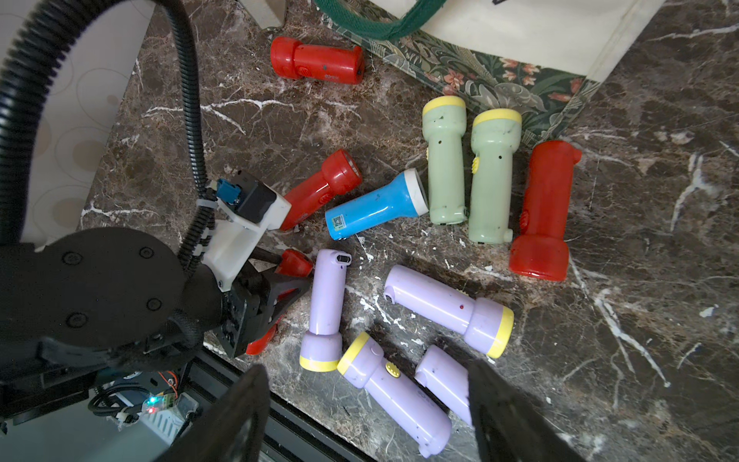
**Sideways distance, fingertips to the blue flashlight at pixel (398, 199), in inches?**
Approximately 1.2in to the right.

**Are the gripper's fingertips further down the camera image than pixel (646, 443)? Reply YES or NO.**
NO.

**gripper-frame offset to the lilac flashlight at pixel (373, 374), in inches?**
It's 0.2in to the right, 5.8in down and 4.2in forward.

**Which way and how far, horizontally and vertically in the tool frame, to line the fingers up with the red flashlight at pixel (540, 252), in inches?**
The in-plane displacement from the gripper axis to the red flashlight at pixel (540, 252) amounts to 5.9in to the right and 1.2in down.

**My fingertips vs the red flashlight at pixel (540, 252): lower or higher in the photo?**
The fingertips are lower in the photo.

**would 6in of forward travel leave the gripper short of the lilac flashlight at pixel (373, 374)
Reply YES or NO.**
NO

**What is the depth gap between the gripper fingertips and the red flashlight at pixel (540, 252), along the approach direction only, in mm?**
Around 133mm forward.

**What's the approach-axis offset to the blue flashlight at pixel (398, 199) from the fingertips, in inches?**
7.5in.

